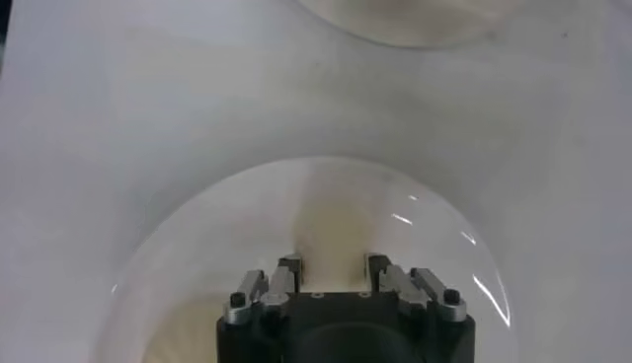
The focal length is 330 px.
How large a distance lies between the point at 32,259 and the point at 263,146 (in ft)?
0.582

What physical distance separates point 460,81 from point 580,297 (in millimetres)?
220

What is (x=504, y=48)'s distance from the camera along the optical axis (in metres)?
0.280

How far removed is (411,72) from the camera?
10.54 inches

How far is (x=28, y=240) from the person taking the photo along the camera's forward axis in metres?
0.224

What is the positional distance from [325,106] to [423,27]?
0.342 feet

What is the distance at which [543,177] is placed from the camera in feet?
0.934

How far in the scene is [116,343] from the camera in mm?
225

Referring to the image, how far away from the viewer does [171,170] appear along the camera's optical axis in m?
0.239

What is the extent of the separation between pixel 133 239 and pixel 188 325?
0.073 m

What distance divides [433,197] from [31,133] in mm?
292

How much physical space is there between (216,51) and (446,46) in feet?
0.612

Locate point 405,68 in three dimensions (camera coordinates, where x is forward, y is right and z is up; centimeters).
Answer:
(26.7, 7.0, 9.5)

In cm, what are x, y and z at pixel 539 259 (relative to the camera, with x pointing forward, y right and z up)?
(28.3, 19.2, -6.5)

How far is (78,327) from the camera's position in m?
0.229

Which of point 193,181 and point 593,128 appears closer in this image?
point 193,181

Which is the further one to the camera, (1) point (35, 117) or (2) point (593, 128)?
(2) point (593, 128)

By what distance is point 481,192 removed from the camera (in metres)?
0.276

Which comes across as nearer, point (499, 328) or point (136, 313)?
point (136, 313)

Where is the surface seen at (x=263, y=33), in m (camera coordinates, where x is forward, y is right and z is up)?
(0.250, -0.043, 0.117)

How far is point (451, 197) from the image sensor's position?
27.1 centimetres
